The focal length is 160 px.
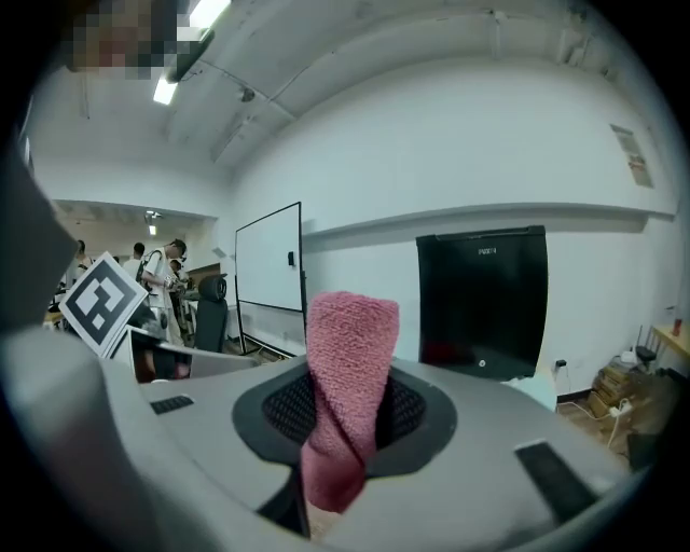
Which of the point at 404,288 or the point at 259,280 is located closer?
the point at 404,288

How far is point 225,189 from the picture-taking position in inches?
86.88

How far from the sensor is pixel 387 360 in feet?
0.248

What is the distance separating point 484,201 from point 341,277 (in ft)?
3.643

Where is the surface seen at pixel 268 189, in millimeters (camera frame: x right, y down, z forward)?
(-872, -957, 1628)

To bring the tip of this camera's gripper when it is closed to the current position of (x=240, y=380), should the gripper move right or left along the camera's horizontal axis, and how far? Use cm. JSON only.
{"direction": "left", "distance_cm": 3.8}

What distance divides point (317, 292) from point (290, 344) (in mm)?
740

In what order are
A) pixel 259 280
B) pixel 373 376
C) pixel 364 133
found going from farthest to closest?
1. pixel 259 280
2. pixel 364 133
3. pixel 373 376

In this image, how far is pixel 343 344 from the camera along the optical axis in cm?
7.2

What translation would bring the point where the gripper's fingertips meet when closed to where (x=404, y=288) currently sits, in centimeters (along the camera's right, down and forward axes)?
(40.9, 5.1, 95.7)

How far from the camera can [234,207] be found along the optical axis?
2.142m

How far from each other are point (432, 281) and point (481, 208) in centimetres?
71.9

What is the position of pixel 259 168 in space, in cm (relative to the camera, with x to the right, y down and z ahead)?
(-113.5, -137.6, 177.2)

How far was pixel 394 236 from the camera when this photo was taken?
1091 millimetres

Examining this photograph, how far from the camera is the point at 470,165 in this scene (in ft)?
2.281

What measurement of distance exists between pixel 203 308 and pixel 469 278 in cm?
129.2

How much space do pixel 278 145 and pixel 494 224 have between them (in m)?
2.262

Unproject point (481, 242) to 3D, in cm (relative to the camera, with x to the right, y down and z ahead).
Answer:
(36.5, -8.4, 35.8)

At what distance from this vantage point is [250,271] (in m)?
1.556

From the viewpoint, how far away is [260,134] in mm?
1623

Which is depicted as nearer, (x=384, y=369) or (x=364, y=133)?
(x=384, y=369)

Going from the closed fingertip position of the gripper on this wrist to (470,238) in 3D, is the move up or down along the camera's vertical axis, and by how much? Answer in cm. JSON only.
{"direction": "up", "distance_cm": 14.7}

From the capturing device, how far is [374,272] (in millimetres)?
1176

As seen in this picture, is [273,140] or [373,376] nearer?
[373,376]

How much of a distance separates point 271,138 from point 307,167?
109.8 cm

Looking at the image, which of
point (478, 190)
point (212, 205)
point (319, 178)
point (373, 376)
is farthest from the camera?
point (212, 205)

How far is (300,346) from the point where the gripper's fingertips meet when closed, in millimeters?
1716
